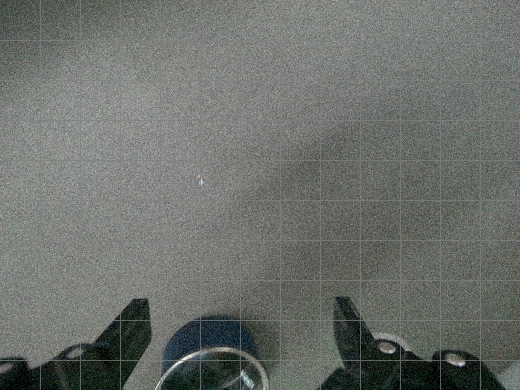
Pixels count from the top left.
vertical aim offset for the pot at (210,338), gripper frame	Down 0.178 m.
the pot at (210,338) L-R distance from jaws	Left 0.069 m.
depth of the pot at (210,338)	0.477 m.
